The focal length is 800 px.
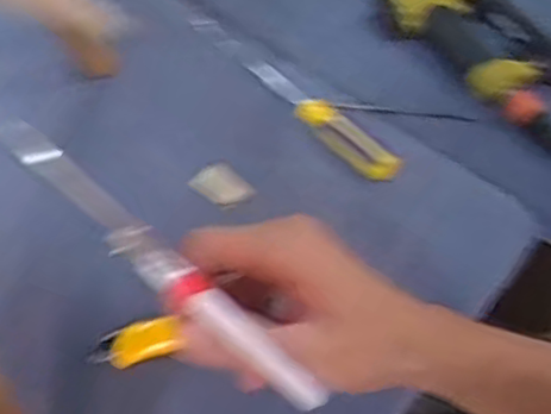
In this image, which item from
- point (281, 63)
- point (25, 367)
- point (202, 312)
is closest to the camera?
point (202, 312)

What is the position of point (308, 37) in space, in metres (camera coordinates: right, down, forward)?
(0.036, -0.183, 0.853)

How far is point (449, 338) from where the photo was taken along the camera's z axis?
40.9 centimetres

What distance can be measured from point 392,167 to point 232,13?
11.36 inches

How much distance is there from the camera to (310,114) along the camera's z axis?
0.783 metres

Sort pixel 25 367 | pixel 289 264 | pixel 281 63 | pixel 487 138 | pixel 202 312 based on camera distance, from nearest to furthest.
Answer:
pixel 202 312 → pixel 289 264 → pixel 25 367 → pixel 487 138 → pixel 281 63

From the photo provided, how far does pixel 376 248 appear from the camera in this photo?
0.770m

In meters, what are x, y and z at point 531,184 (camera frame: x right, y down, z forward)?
(0.236, -0.020, 0.732)

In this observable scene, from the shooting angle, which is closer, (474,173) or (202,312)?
(202,312)

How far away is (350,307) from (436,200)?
0.406 m

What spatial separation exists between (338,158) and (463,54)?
179mm

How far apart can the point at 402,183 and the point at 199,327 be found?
0.464m

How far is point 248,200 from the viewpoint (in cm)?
76.9

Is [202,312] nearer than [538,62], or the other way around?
[202,312]

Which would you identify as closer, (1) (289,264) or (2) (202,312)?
(2) (202,312)

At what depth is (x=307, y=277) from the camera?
38.4cm

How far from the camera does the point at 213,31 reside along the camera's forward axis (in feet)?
2.901

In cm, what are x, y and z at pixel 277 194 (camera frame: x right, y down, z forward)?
(0.2, -1.2, 77.0)

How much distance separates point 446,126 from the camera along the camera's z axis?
0.767 metres

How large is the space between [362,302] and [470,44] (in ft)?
1.624

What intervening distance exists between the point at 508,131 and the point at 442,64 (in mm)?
102

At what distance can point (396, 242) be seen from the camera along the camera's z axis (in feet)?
2.521

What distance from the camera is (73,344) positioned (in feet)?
2.221
